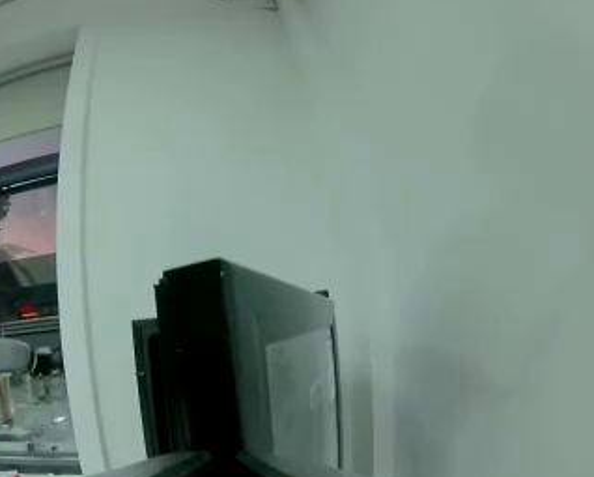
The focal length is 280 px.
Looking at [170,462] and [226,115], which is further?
[226,115]

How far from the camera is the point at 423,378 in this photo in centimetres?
71.3

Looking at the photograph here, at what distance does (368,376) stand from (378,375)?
0.037 metres

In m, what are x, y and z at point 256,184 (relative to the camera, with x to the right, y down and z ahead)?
(-0.137, -0.194, 1.016)

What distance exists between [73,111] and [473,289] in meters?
1.443

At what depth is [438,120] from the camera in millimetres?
687

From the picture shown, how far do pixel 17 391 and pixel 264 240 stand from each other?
4.671 feet

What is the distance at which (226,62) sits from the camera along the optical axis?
1.171 metres

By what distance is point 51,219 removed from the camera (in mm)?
1012

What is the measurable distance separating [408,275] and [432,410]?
37.2 centimetres

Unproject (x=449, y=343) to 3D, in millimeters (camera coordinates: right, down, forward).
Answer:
(388, 234, 656)

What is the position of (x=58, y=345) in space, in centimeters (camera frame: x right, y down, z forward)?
(-99.3, 40.3, 84.7)

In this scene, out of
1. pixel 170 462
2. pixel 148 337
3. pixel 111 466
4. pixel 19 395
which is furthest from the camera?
pixel 19 395

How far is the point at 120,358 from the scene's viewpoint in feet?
2.332

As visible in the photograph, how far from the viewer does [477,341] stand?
0.581 metres

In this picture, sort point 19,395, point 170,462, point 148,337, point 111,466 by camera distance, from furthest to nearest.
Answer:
point 19,395, point 111,466, point 148,337, point 170,462

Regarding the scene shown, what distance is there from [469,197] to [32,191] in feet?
5.490

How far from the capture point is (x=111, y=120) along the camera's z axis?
0.953 m

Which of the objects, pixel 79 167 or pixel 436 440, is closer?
pixel 436 440

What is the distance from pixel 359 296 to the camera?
935 millimetres

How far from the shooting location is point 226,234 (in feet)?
3.053

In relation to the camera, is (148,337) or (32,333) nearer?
(148,337)

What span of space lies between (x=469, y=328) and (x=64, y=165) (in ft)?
4.412
